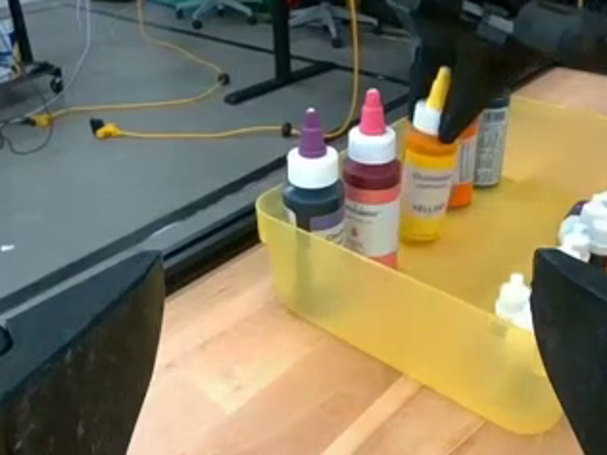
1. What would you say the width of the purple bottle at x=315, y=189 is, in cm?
2.7
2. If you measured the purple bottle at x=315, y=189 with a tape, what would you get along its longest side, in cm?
6.8
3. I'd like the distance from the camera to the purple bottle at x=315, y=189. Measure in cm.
33.6
